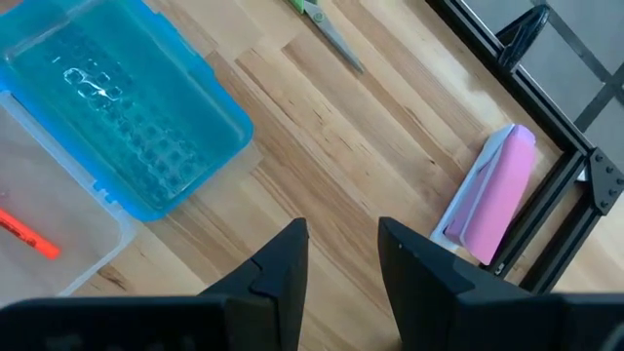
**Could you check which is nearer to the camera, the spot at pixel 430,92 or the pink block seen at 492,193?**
pink block seen at 492,193

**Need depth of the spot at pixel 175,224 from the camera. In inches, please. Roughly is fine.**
12

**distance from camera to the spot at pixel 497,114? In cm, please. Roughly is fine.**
40

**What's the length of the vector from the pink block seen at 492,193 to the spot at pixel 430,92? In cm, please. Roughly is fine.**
14

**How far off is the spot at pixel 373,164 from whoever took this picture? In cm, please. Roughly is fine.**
36

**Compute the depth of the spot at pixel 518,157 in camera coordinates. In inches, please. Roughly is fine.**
13

